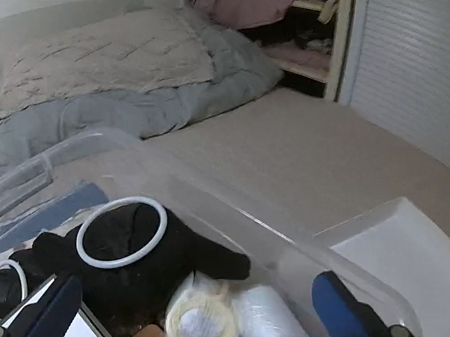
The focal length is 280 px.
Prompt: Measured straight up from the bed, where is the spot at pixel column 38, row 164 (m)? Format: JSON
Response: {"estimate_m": 0.215}

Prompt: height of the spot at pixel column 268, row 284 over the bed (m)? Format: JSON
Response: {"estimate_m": 0.172}

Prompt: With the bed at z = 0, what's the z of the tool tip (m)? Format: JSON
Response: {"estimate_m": 0.252}

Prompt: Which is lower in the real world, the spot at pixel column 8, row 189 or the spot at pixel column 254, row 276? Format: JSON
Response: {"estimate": "spot at pixel column 254, row 276"}

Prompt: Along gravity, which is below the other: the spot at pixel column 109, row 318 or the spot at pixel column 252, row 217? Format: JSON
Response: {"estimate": "spot at pixel column 109, row 318"}

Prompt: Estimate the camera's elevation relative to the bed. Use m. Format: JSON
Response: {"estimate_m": 0.366}

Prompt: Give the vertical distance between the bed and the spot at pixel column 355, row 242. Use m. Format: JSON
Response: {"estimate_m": 0.000}

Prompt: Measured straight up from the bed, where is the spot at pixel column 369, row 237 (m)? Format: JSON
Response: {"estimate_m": 0.000}

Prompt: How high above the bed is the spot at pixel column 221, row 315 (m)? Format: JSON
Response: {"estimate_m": 0.177}

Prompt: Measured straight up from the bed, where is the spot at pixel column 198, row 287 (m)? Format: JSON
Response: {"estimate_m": 0.180}

